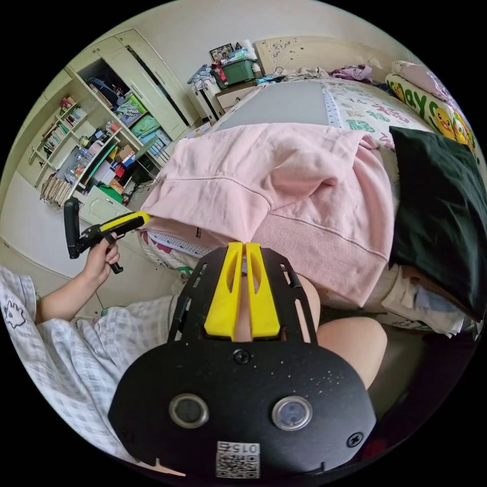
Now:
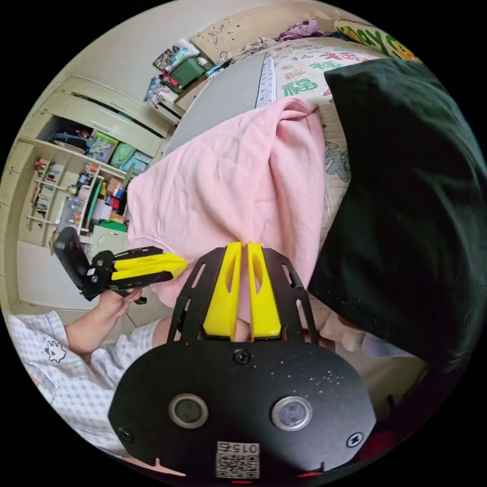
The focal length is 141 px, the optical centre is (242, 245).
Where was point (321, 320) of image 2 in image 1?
[387, 293]
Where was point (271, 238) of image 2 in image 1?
[361, 219]
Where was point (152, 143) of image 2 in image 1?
[176, 127]
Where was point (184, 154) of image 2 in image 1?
[267, 131]
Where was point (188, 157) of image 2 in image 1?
[275, 134]
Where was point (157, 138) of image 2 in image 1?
[182, 123]
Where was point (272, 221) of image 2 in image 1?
[361, 207]
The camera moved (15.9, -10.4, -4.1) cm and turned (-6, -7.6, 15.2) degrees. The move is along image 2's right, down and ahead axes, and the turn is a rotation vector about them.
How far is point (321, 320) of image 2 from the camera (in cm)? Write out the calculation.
In image 1: (387, 293)
Lens distortion: too large to triangulate
Depth by eye ~ 15.8 cm
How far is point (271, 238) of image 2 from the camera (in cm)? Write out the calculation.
In image 1: (361, 219)
Lens distortion: too large to triangulate
Depth by eye ~ 18.8 cm
